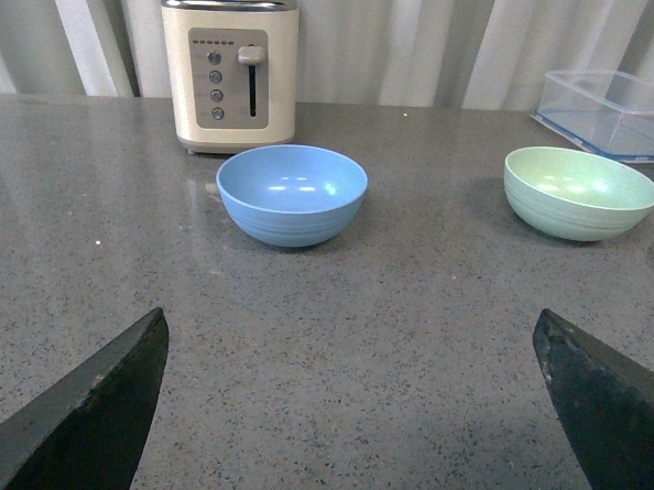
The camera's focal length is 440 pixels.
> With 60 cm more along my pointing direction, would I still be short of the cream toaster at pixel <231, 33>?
no
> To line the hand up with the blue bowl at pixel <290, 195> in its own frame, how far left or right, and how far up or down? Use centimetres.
left by 2.4 cm / down by 12.8 cm
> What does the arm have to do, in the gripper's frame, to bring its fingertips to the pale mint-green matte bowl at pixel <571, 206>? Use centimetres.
right by 22.5 cm / down by 10.2 cm / forward by 26.4 cm
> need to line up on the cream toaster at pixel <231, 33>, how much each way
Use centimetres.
left by 8.7 cm / up by 1.9 cm
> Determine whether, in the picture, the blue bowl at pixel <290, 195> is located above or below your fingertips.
above
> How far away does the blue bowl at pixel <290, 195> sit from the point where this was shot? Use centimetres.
around 46.0 cm
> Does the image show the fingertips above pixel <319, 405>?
yes
